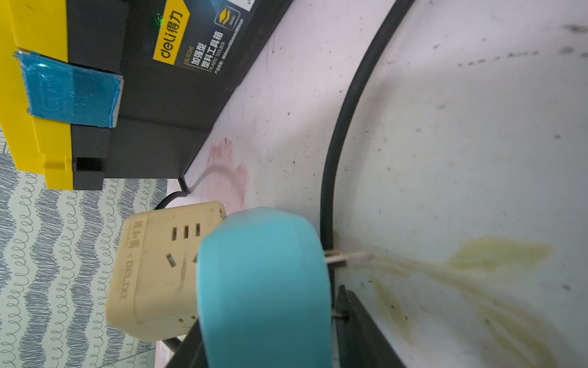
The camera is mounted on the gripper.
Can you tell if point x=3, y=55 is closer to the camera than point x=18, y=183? yep
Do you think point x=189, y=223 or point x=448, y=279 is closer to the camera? point x=448, y=279
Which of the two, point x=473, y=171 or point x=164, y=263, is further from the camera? point x=164, y=263
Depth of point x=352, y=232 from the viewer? 13.5 cm
